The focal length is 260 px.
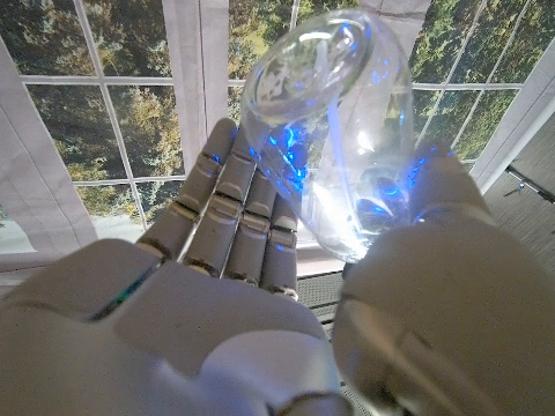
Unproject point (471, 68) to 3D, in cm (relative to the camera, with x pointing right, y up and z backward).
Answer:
(44.5, 29.7, -64.2)

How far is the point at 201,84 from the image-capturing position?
0.483 meters

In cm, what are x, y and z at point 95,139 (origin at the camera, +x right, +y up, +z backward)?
(-35.7, 12.4, -48.7)

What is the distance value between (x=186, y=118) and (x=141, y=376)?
52.7cm

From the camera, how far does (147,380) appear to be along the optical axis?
0.162ft

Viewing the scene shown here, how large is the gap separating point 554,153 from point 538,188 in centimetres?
18.2

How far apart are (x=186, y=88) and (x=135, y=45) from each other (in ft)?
0.316

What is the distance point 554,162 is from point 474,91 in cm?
127.4

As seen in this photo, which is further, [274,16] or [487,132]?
[487,132]

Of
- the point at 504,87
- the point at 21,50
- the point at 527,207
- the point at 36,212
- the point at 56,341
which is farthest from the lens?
the point at 527,207

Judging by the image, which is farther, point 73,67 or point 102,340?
point 73,67

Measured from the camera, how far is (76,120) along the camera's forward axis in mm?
457

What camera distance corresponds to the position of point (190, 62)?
0.455 meters

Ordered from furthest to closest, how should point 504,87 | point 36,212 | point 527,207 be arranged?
point 527,207, point 504,87, point 36,212

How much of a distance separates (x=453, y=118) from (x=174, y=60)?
0.693m

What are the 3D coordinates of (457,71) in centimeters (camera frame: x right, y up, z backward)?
(40.8, 28.8, -63.1)

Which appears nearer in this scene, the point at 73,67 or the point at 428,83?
the point at 73,67

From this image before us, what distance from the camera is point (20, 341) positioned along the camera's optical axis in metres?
0.045

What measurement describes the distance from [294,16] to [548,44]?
64.8 centimetres

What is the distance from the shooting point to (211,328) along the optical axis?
6.1 centimetres

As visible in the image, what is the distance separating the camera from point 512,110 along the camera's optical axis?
2.495ft

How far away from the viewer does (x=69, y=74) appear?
41.1 cm

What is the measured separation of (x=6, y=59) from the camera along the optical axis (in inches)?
14.80
